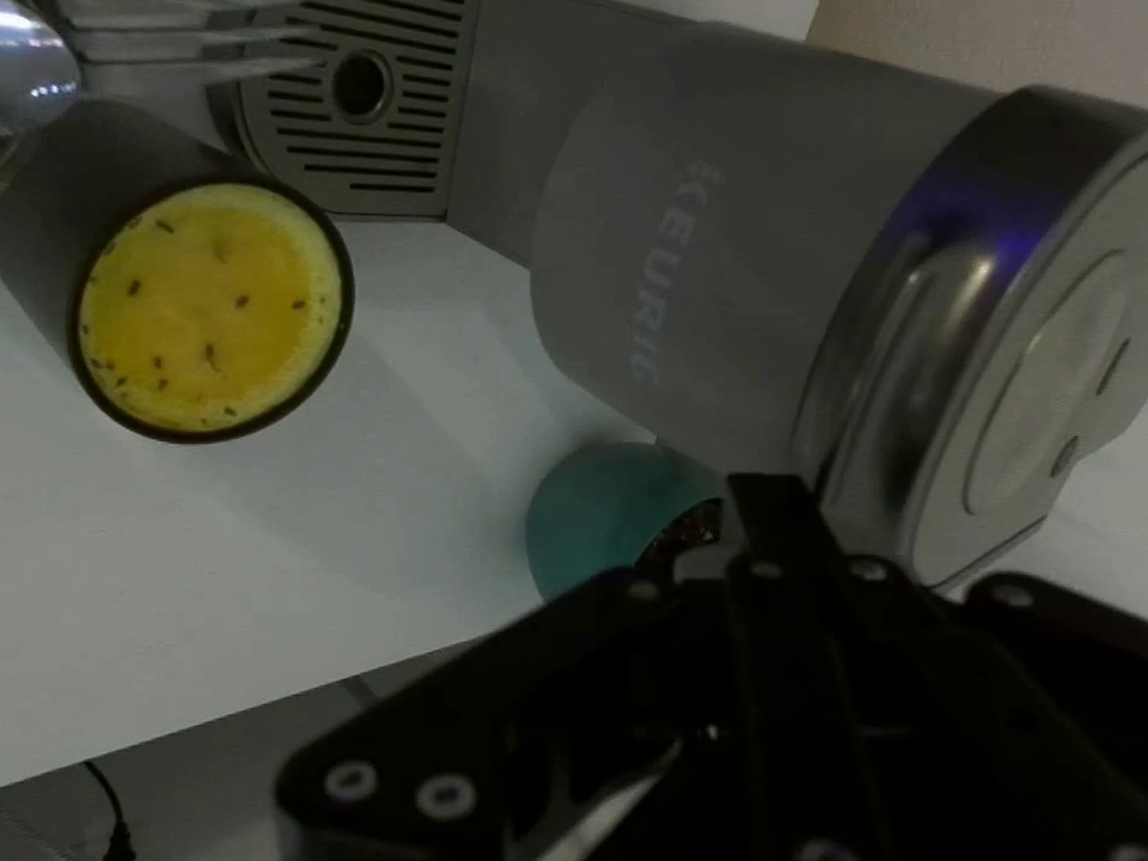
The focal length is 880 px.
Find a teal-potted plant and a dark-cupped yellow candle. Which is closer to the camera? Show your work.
Teal-potted plant: at (591, 516), depth ≈ 57.0 cm
Dark-cupped yellow candle: at (208, 311), depth ≈ 28.0 cm
Comparison: 28.0 < 57.0
Closer: dark-cupped yellow candle
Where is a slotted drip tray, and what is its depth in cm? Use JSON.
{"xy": [386, 156], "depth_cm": 37.7}
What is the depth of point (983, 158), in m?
0.168
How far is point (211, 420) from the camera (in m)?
0.295
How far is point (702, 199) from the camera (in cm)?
19.7
